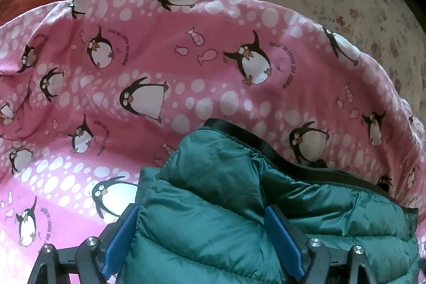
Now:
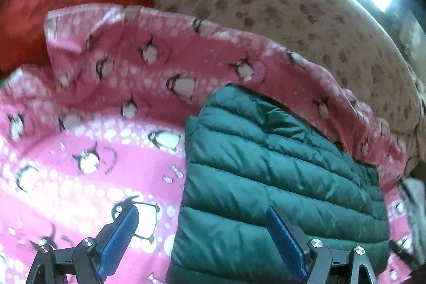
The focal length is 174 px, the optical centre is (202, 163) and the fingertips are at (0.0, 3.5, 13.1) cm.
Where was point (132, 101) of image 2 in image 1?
[85, 127]
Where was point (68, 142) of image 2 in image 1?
[15, 192]
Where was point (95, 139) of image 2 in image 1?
[35, 192]
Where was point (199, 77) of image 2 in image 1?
[173, 82]
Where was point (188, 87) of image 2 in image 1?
[153, 101]
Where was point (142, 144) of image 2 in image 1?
[81, 209]
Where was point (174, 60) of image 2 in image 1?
[131, 59]
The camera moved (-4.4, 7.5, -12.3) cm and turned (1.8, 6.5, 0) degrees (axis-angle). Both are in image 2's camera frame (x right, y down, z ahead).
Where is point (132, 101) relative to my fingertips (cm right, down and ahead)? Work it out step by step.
Same point in image 1: (85, 127)
Lens distortion: too large to triangulate
Depth ≈ 29.7 cm
Right of the camera ≈ -13.2 cm
Down from the camera ≈ -11.7 cm
From the fingertips = (right, down, depth) − fingertips = (-13.2, -11.7, 29.7) − (0.0, 3.5, 13.1) = (-13.2, -15.2, 16.6) cm
If I closed now, would that point be between the fingertips? no
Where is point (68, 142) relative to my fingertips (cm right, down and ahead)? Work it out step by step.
Same point in image 1: (15, 192)
Lens distortion: too large to triangulate
Depth ≈ 21.5 cm
Right of the camera ≈ -21.2 cm
Down from the camera ≈ -3.4 cm
From the fingertips = (right, down, depth) − fingertips = (-21.2, -3.4, 21.5) − (0.0, 3.5, 13.1) = (-21.2, -6.9, 8.4) cm
If I closed now, would that point be between the fingertips? no
